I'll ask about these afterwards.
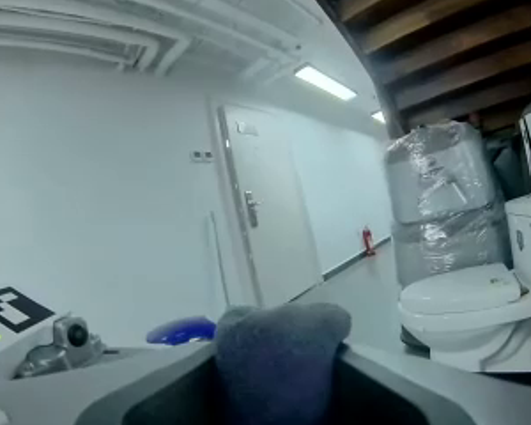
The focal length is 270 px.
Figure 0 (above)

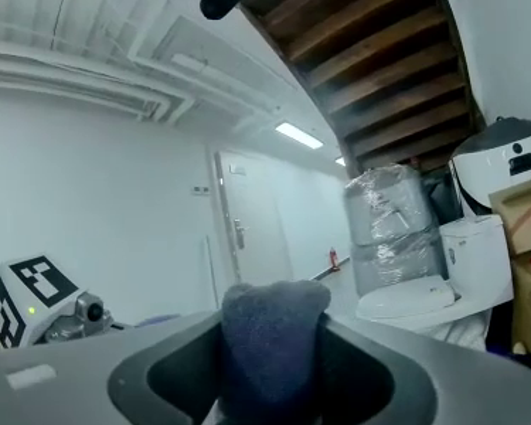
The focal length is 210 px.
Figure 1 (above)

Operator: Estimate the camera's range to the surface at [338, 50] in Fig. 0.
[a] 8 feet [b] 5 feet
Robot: [a] 8 feet
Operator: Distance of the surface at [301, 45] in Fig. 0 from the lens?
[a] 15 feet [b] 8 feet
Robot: [b] 8 feet
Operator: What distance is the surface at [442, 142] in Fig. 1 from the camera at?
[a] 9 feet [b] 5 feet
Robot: [b] 5 feet
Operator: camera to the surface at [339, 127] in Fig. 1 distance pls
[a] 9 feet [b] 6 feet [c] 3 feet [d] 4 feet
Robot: [b] 6 feet
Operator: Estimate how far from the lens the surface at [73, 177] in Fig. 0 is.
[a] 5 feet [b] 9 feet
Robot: [a] 5 feet
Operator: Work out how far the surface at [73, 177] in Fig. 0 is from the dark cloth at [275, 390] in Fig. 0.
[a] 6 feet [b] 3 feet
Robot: [a] 6 feet
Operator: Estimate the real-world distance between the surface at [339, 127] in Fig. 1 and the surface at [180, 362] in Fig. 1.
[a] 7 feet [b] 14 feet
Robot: [a] 7 feet
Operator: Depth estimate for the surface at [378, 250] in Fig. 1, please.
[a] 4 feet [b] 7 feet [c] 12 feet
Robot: [a] 4 feet
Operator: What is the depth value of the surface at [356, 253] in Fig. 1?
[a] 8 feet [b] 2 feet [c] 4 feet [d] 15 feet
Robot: [c] 4 feet
